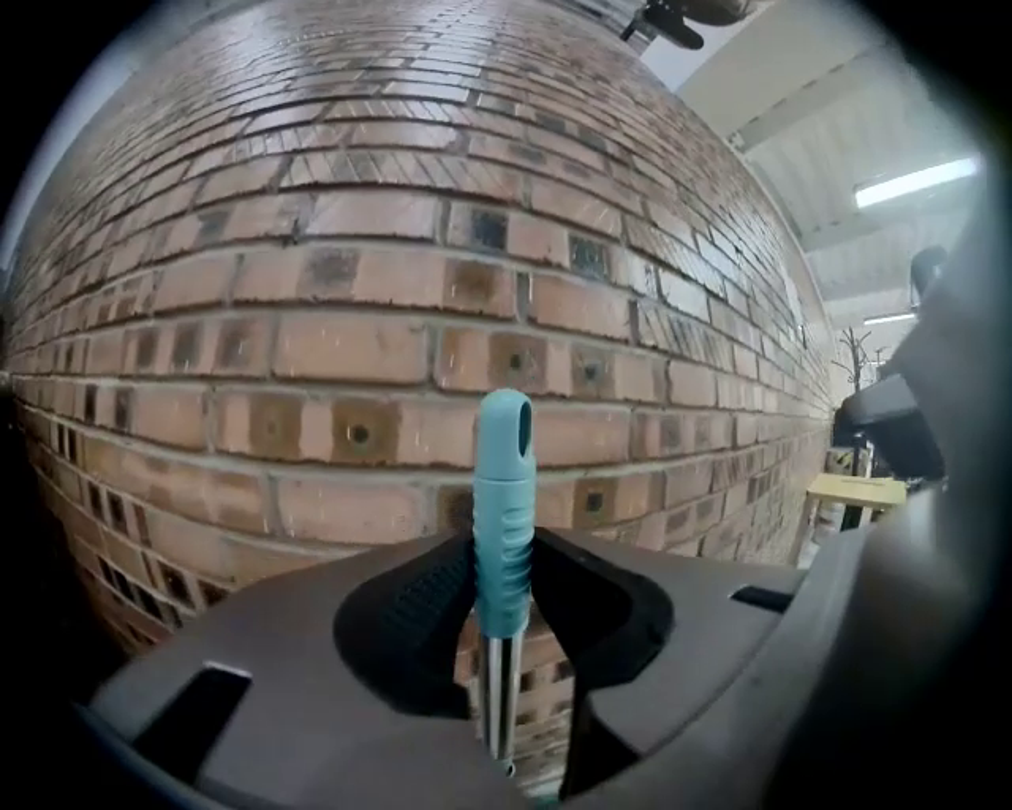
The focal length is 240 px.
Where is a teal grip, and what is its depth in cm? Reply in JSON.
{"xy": [503, 459], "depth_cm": 8.7}
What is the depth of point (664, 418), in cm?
23.4
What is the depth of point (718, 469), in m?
0.274
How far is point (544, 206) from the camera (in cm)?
19.7
